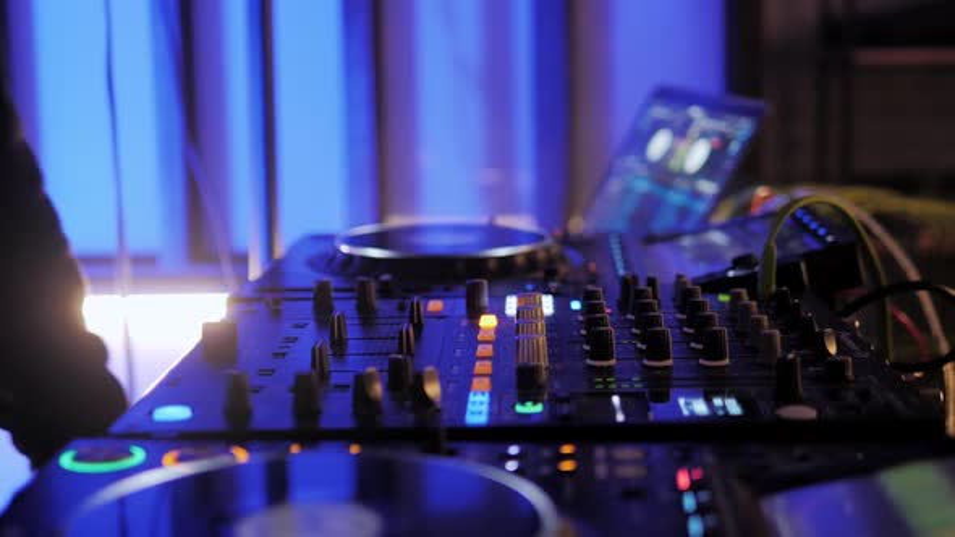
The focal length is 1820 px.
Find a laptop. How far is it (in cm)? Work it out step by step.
Location: (674, 164)
Edges: (586, 232), (740, 97)
Size in the image = sqrt((740 - 586)^2 + (232 - 97)^2) = 205 px
Physical size ≈ 22.5 cm
Distance from the camera = focal length * physical size / size in the image = 1820 * 22.5 / 205 = 199.8 cm
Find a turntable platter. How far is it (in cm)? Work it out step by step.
Location: (442, 249)
Edges: (316, 266), (559, 249)
Size in the image = sqrt((559 - 316)^2 + (266 - 249)^2) = 244 px
Physical size ≈ 19.6 cm
Distance from the camera = focal length * physical size / size in the image = 1820 * 19.6 / 244 = 146.2 cm
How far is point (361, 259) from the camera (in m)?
1.448
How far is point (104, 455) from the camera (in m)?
0.977
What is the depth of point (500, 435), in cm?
101.3
